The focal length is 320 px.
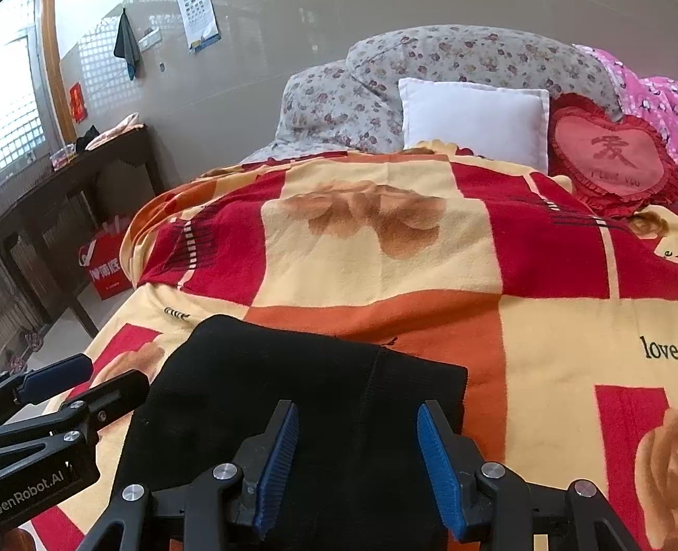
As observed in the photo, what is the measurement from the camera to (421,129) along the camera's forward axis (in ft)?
2.390

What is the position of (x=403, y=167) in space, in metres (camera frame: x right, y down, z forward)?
(0.095, -0.165, 0.461)

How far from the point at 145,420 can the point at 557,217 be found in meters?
0.393

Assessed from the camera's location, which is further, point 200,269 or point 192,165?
point 192,165

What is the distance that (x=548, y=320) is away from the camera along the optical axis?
9.66 inches

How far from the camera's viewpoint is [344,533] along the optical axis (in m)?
0.100

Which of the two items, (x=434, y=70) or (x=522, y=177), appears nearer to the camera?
(x=522, y=177)

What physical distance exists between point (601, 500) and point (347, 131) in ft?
3.194

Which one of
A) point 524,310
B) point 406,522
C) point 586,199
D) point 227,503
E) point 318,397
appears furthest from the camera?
point 586,199

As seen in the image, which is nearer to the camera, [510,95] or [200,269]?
[200,269]

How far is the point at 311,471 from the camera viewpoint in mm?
133

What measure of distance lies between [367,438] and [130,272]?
621 millimetres

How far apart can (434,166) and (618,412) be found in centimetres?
40.7

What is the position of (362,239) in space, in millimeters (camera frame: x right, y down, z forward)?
(23, -37, 325)

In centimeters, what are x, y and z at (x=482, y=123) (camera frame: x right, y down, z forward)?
(33.7, -38.5, 66.6)

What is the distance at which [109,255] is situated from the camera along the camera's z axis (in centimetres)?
139.9

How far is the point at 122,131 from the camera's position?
1.303 metres

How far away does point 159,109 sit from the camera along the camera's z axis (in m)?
1.364

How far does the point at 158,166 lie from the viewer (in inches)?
62.10

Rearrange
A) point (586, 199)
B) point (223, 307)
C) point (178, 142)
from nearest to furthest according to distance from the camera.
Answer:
point (223, 307)
point (586, 199)
point (178, 142)

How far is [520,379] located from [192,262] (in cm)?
42.1

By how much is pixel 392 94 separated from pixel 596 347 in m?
0.859

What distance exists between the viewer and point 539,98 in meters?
0.654
